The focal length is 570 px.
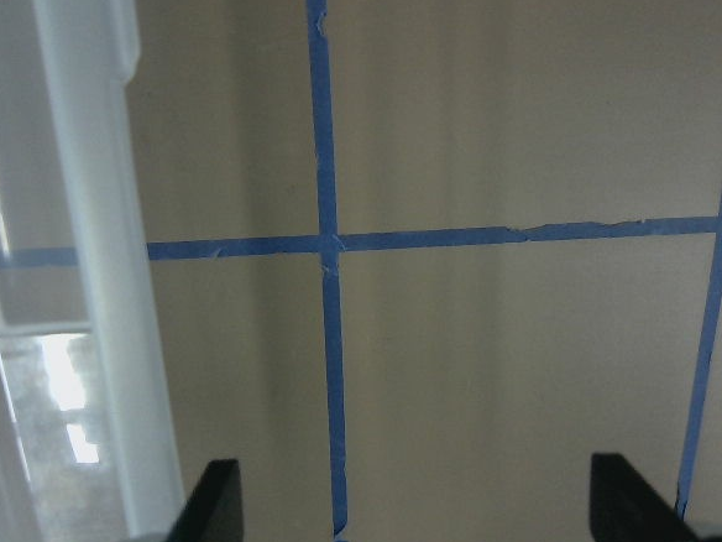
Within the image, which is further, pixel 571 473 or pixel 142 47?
pixel 571 473

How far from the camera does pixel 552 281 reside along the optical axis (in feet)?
1.121

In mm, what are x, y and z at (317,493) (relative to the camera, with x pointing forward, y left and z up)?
(374, 28, -144)

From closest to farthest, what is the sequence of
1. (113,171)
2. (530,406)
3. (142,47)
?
(113,171) → (142,47) → (530,406)

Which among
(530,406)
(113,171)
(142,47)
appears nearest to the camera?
(113,171)

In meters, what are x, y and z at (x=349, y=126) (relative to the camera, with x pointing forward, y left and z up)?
(0.304, 0.006, 0.077)

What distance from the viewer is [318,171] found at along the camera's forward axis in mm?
310

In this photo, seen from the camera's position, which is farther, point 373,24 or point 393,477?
point 393,477

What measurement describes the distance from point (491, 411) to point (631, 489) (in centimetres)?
24.6

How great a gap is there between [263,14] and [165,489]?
0.762 ft

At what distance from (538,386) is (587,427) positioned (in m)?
0.049

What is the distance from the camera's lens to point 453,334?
0.347m

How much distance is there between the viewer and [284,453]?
0.362 meters

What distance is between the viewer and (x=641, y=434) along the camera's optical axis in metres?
0.382

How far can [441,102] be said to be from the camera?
304 millimetres

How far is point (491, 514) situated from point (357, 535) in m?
0.092

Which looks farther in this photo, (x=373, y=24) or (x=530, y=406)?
(x=530, y=406)

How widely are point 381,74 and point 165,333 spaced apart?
7.42 inches

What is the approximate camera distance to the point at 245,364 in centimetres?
34.2

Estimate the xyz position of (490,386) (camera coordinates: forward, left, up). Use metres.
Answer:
(0.360, -0.081, -0.073)

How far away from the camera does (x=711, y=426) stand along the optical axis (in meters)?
0.385

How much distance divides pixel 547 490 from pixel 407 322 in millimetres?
162

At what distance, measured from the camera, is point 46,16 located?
0.103 meters
